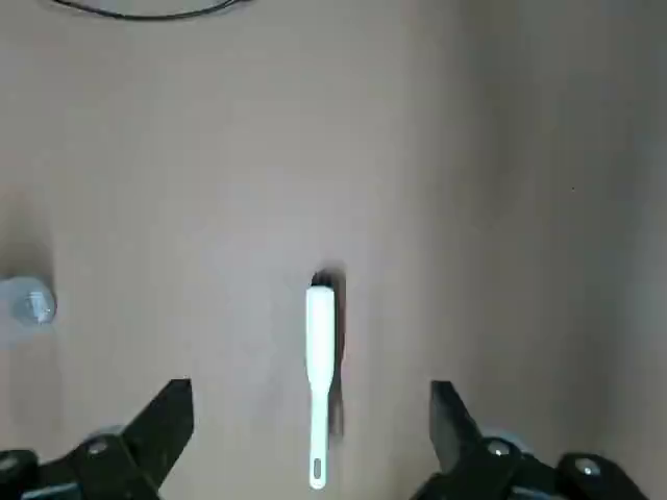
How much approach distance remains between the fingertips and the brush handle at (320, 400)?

Along the tool axis, the brush handle at (320, 400) sits beyond the tool tip by 38.0cm.

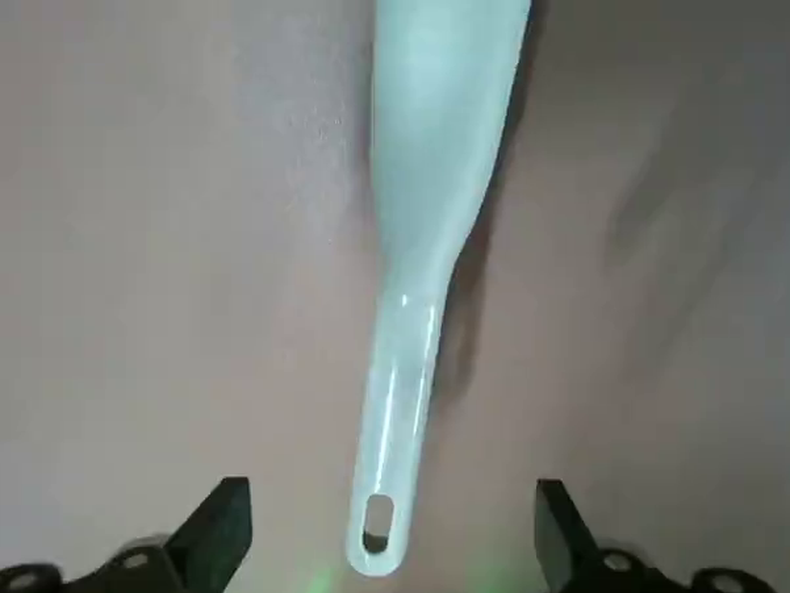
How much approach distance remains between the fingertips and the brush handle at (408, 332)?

Along the tool axis, the brush handle at (408, 332) sits beyond the tool tip by 3.8cm.

